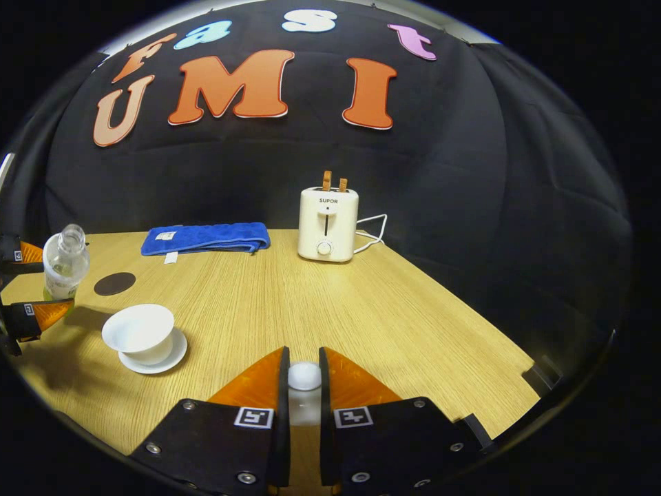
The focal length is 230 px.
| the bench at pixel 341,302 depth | 32 centimeters |
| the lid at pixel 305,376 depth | 11 centimeters |
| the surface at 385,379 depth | 18 centimeters |
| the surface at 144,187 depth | 50 centimeters |
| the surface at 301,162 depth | 58 centimeters |
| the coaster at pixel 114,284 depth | 26 centimeters |
